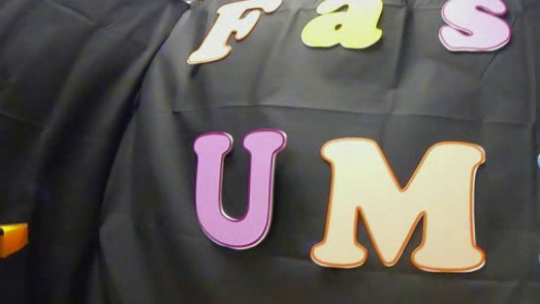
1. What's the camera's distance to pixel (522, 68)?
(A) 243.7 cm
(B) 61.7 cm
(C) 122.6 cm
(B) 61.7 cm
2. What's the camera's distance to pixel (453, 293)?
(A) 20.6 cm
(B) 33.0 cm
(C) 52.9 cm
(C) 52.9 cm
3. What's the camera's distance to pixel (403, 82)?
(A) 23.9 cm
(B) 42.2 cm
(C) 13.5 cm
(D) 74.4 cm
(D) 74.4 cm
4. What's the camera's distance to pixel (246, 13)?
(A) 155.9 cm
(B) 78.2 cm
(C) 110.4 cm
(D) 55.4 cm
(C) 110.4 cm
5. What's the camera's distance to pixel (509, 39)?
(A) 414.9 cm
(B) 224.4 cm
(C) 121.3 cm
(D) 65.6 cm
(D) 65.6 cm
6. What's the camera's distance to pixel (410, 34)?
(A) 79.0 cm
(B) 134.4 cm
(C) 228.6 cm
(A) 79.0 cm
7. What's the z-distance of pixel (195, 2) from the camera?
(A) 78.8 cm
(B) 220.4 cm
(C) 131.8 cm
(C) 131.8 cm
